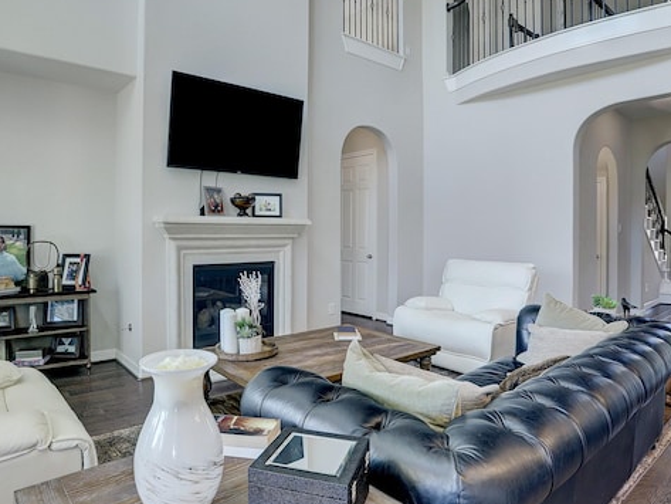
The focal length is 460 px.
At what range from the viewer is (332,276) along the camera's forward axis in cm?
512

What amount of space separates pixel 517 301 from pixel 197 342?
277 centimetres

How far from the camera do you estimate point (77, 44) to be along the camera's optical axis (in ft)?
11.4

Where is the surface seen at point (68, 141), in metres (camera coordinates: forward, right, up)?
(4.05, -2.41, 1.00)

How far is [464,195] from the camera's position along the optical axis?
19.0 ft

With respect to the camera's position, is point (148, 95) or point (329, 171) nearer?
point (148, 95)

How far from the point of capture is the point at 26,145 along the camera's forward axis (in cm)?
384

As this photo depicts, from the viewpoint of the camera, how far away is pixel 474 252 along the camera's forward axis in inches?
225

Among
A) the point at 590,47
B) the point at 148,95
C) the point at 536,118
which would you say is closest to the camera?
the point at 148,95

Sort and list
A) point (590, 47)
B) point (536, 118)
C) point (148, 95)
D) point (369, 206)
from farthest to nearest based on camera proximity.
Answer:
point (369, 206) > point (536, 118) > point (590, 47) > point (148, 95)

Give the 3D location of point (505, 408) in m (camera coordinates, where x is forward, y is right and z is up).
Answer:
(1.32, 0.47, -0.43)

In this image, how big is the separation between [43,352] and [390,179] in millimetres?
4168

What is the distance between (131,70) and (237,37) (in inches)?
39.4

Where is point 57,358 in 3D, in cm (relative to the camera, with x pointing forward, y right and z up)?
(379, -232, -88)

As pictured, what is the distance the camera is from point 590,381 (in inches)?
62.4

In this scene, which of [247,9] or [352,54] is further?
[352,54]

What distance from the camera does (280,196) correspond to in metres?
4.47

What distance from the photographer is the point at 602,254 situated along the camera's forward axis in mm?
6611

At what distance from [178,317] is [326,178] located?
2172 millimetres

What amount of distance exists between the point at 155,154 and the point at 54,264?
4.58 ft

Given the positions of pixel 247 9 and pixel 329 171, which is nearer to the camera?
pixel 247 9

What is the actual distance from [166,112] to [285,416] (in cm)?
315

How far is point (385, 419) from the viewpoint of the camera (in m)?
1.24
